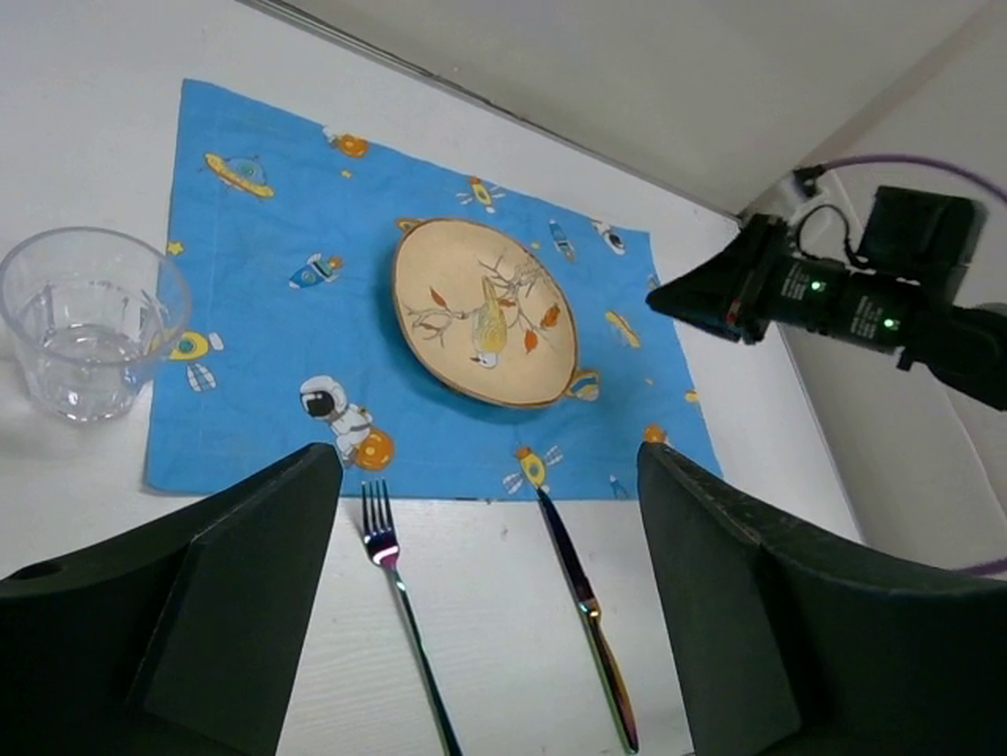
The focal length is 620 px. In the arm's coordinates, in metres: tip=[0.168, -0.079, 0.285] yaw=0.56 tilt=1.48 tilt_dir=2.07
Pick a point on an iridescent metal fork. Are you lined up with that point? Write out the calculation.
Iridescent metal fork: at (379, 528)
Where the gripper would land, going straight down: (235, 641)
Error right in the image ≈ 0.080 m
Error up in the image ≈ 0.082 m
Image right, in the arm's axes = (cos(yaw), sin(yaw)) = (cos(0.56), sin(0.56)) = (0.847, 0.531)
Image up, in the arm's axes = (-sin(yaw), cos(yaw)) = (-0.531, 0.847)
Move = error right × image right + error up × image up = 0.080 × (0.847, 0.531) + 0.082 × (-0.531, 0.847) = (0.024, 0.112) m
New position = tip + move = (0.168, -0.079) + (0.024, 0.112) = (0.192, 0.033) m
Length of the move = √(0.024² + 0.112²) = 0.115 m
Lined up (within 0.02 m)? 0.115 ≥ 0.02, so no
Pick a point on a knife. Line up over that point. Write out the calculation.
Knife: at (586, 602)
Where the gripper would land, going straight down: (235, 641)
Error right in the image ≈ 0.261 m
Error up in the image ≈ 0.055 m
Image right, in the arm's axes = (cos(yaw), sin(yaw)) = (cos(0.56), sin(0.56)) = (0.847, 0.531)
Image up, in the arm's axes = (-sin(yaw), cos(yaw)) = (-0.531, 0.847)
Move = error right × image right + error up × image up = 0.261 × (0.847, 0.531) + 0.055 × (-0.531, 0.847) = (0.192, 0.185) m
New position = tip + move = (0.168, -0.079) + (0.192, 0.185) = (0.360, 0.106) m
Length of the move = √(0.192² + 0.185²) = 0.267 m
Lined up before moving (within 0.02 m)? 0.267 ≥ 0.02, so no
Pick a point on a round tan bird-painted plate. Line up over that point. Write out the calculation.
Round tan bird-painted plate: at (483, 314)
Where the gripper would land, going straight down: (235, 641)
Error right in the image ≈ 0.153 m
Error up in the image ≈ 0.299 m
Image right, in the arm's axes = (cos(yaw), sin(yaw)) = (cos(0.56), sin(0.56)) = (0.847, 0.531)
Image up, in the arm's axes = (-sin(yaw), cos(yaw)) = (-0.531, 0.847)
Move = error right × image right + error up × image up = 0.153 × (0.847, 0.531) + 0.299 × (-0.531, 0.847) = (-0.029, 0.334) m
New position = tip + move = (0.168, -0.079) + (-0.029, 0.334) = (0.139, 0.255) m
Length of the move = √((-0.029)² + 0.334²) = 0.335 m
Lined up before moving (within 0.02 m)? 0.335 ≥ 0.02, so no
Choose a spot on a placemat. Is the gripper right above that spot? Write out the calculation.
Placemat: at (291, 208)
Where the gripper would land, going straight down: (235, 641)
Error right in the image ≈ -0.030 m, ignoring height (the point only appears right of the landing spot because of the viewpoint)
Error up in the image ≈ 0.335 m
Image right, in the arm's axes = (cos(yaw), sin(yaw)) = (cos(0.56), sin(0.56)) = (0.847, 0.531)
Image up, in the arm's axes = (-sin(yaw), cos(yaw)) = (-0.531, 0.847)
Move = error right × image right + error up × image up = -0.030 × (0.847, 0.531) + 0.335 × (-0.531, 0.847) = (-0.203, 0.268) m
New position = tip + move = (0.168, -0.079) + (-0.203, 0.268) = (-0.035, 0.189) m
Length of the move = √((-0.203)² + 0.268²) = 0.336 m
Lined up (within 0.02 m)? 0.336 ≥ 0.02, so no
